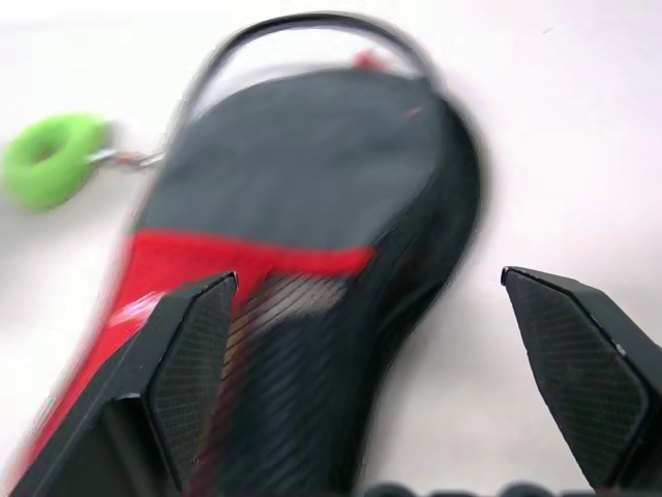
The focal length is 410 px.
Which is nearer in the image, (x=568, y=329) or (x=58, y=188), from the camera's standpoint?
(x=568, y=329)

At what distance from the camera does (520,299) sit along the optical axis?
9.8 cm

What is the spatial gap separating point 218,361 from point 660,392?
7.8 cm

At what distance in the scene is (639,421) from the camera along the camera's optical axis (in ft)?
0.198

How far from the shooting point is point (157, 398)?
6.1 cm

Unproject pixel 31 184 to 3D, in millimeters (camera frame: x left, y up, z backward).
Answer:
(182, 39, -250)

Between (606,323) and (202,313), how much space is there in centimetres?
7.4

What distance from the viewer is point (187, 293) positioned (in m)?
0.081

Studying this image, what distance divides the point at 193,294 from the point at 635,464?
0.261 ft

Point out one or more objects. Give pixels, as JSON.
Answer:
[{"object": "mesh pocket", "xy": [295, 310]}]

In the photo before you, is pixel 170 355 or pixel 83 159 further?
pixel 83 159

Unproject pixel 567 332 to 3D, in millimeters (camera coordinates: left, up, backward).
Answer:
(-46, -16, -77)

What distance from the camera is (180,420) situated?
0.068 m

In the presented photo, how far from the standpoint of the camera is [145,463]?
62 mm

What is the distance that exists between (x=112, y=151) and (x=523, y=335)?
27.9 cm

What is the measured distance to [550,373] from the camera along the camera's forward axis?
0.272 ft

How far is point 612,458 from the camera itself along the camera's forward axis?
65mm
